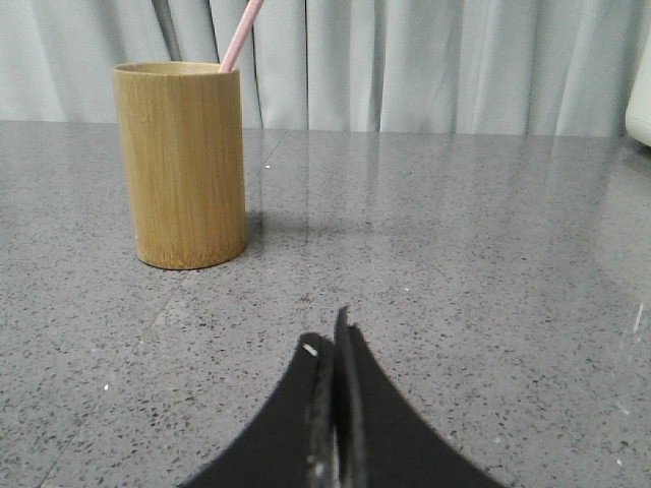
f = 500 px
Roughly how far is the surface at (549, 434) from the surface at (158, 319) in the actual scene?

Estimated: 21.0 centimeters.

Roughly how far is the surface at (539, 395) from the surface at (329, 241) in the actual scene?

Estimated: 19.8 centimeters.

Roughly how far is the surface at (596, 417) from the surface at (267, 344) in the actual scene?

Estimated: 16.0 centimeters.

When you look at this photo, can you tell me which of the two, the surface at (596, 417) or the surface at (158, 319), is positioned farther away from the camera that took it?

The surface at (158, 319), it's more distant.

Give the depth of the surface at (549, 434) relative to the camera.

I'd estimate 21.5 centimeters.

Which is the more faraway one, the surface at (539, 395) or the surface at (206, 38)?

It would be the surface at (206, 38).

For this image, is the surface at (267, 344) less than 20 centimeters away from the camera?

No.

